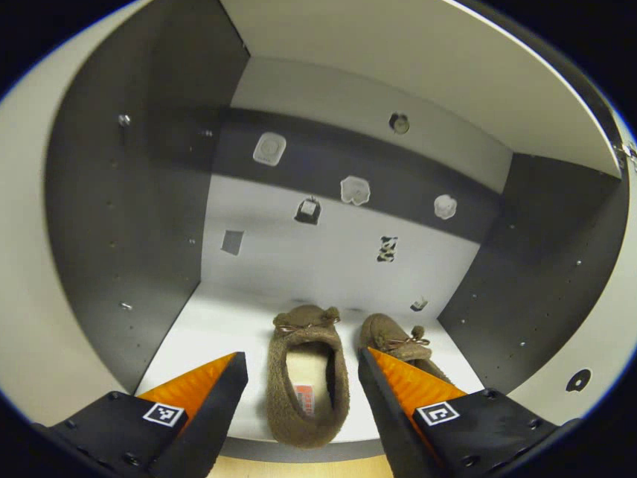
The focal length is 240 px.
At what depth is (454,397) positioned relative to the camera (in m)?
0.072

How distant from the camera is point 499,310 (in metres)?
0.333

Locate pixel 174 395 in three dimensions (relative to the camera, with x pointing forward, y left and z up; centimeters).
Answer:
(7.0, 6.4, -7.9)

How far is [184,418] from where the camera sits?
0.174ft

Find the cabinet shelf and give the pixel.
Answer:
(213, 336)

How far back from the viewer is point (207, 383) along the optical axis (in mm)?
86

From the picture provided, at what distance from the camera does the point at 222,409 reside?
78mm

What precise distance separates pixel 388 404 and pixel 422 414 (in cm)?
2.1

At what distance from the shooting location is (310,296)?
414 millimetres

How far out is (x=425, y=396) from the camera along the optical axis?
7.7 cm

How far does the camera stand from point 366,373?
11.9cm

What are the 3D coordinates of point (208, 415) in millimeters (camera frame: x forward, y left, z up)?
(64, 44, -82)

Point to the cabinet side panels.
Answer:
(124, 232)
